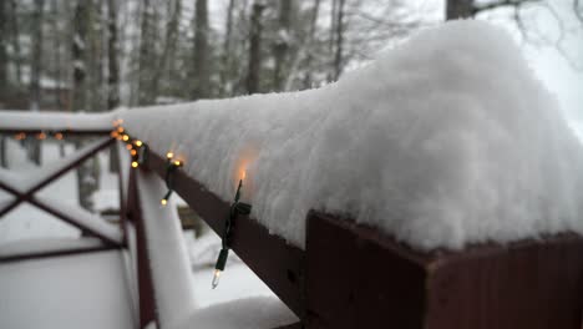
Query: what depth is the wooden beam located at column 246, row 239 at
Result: 104.8cm
